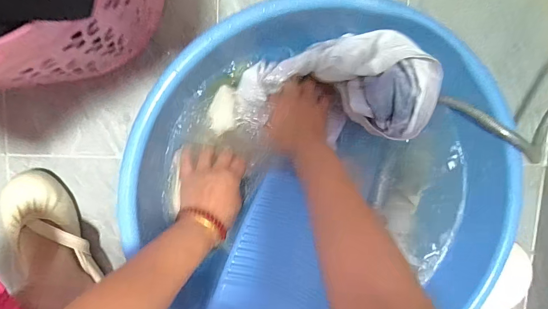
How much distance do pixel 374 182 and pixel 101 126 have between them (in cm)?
42.5

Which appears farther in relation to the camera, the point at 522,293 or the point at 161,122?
the point at 522,293

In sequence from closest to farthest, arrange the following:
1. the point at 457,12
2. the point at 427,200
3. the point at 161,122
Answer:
1. the point at 161,122
2. the point at 427,200
3. the point at 457,12

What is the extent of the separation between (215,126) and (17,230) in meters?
0.33

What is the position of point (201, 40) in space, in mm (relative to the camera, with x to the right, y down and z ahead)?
(-77, -123, 360)

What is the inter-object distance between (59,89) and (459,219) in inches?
24.71

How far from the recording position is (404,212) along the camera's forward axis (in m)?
0.50

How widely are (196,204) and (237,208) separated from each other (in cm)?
5.6

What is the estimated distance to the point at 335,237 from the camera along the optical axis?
0.987 feet

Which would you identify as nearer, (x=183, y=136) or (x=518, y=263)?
(x=183, y=136)

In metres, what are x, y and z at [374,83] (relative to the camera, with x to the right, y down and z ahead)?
(0.122, -0.087, 0.401)

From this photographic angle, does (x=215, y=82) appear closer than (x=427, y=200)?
Yes

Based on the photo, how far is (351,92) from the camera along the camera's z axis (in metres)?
0.43

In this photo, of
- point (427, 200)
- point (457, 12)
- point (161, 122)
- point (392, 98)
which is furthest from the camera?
point (457, 12)

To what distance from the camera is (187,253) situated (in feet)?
1.13

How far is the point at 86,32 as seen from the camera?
28.2cm

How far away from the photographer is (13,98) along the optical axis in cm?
50.9

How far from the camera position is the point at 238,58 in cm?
44.8

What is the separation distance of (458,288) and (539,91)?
0.38m

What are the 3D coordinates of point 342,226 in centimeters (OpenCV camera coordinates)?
(6.3, 6.6, 30.5)

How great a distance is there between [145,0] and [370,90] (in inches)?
10.91

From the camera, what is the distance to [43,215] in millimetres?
493

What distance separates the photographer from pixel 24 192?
1.626 ft
